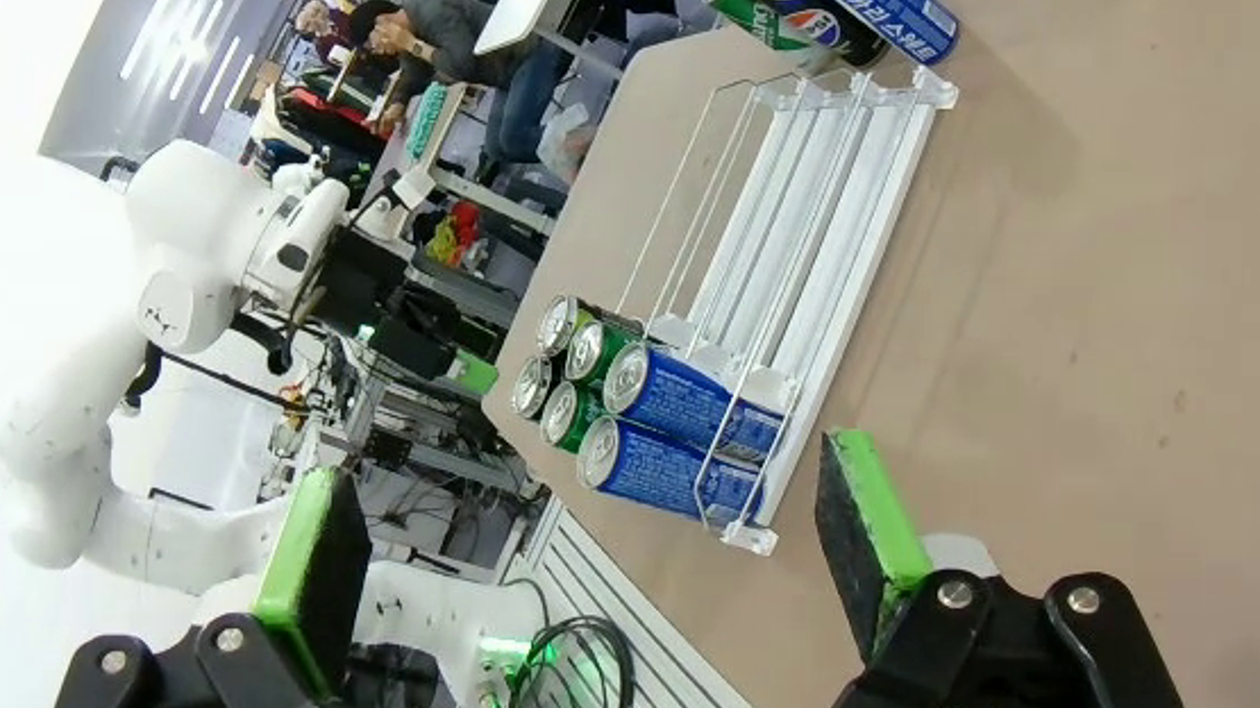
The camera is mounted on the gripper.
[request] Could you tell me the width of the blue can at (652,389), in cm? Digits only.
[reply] 4.7
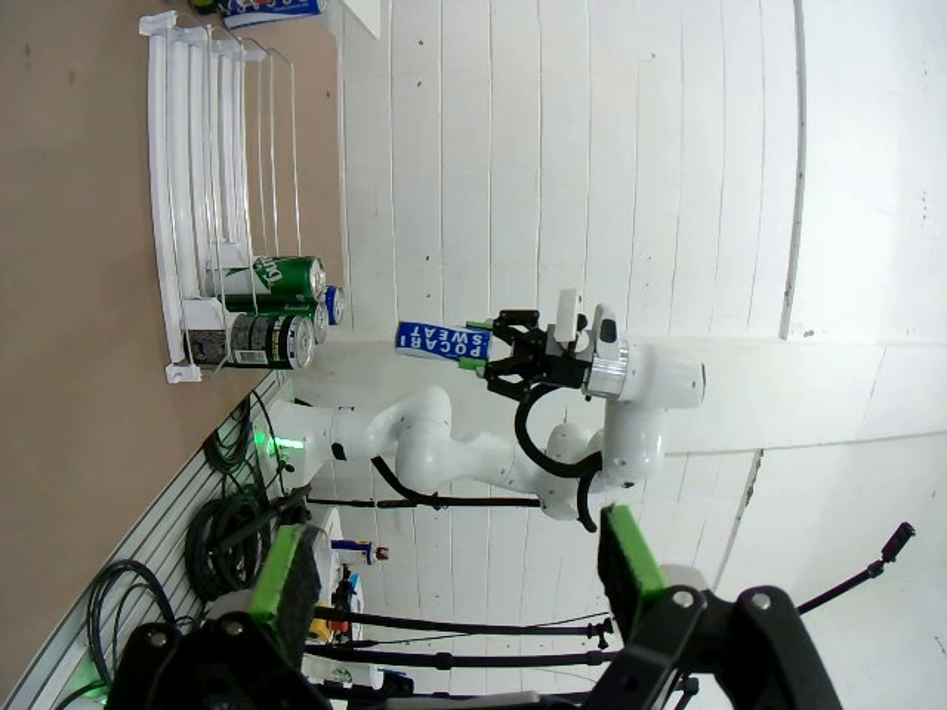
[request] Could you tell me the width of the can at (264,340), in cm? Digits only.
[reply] 5.2
